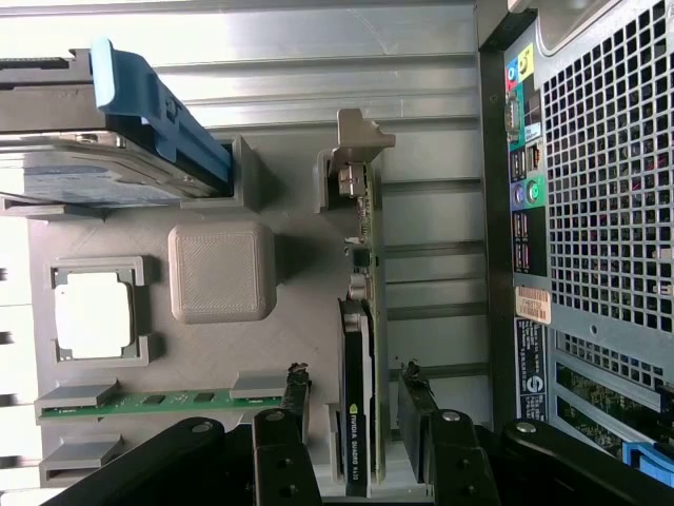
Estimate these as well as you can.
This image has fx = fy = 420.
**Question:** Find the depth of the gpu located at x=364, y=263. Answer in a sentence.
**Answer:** From where the picture was taken, the gpu located at x=364, y=263 is about 18.4cm away.

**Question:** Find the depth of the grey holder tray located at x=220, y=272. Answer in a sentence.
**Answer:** From where the picture was taken, the grey holder tray located at x=220, y=272 is about 11.6cm away.

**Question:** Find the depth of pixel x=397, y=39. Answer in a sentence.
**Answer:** From where the picture was taken, pixel x=397, y=39 is about 25.9cm away.

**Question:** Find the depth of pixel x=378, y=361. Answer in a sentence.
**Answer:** From where the picture was taken, pixel x=378, y=361 is about 18.7cm away.

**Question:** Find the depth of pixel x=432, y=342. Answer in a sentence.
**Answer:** From where the picture was taken, pixel x=432, y=342 is about 26.6cm away.

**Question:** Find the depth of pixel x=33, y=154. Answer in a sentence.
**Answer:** From where the picture was taken, pixel x=33, y=154 is about 11.7cm away.

